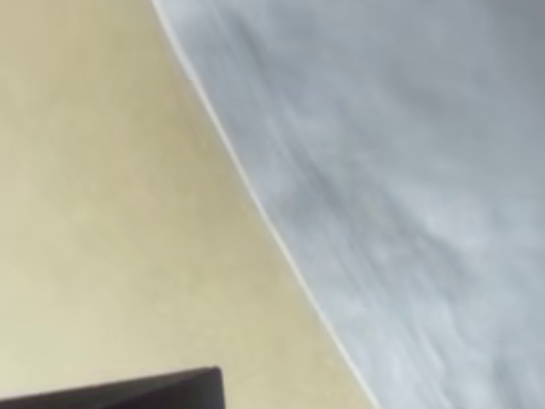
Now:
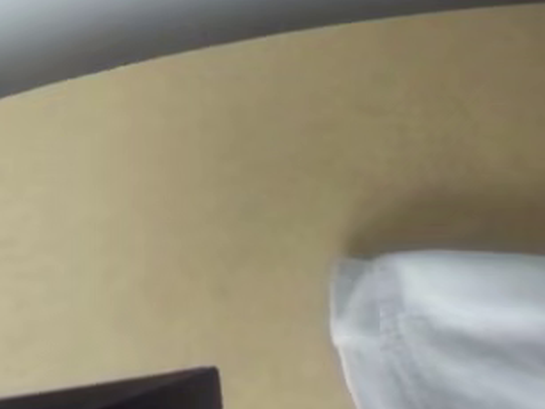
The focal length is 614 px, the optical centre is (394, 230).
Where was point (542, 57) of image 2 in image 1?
out of view
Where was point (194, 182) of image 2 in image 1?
out of view
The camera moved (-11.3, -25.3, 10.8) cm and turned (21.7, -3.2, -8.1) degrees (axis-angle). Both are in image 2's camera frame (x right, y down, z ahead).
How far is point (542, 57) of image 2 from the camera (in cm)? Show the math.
Match in image 1: out of view, so can't triangulate
Depth by eye ≈ 20.8 cm
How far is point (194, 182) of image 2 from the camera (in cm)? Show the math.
Match in image 1: out of view, so can't triangulate
Depth by eye ≈ 17.3 cm
